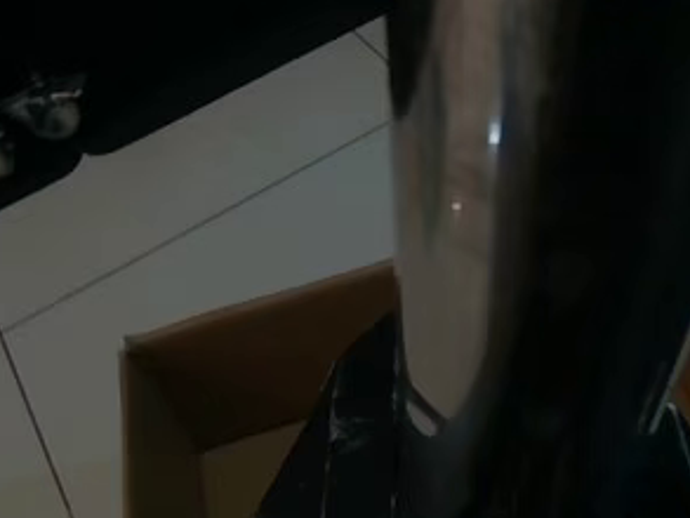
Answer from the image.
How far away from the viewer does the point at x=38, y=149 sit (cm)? 109 centimetres
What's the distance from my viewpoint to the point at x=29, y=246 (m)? 1.00 metres
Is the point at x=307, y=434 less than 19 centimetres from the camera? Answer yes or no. yes
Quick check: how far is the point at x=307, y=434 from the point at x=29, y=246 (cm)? 98 centimetres
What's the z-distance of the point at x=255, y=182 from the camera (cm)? 99 centimetres
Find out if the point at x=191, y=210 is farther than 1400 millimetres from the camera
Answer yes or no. no
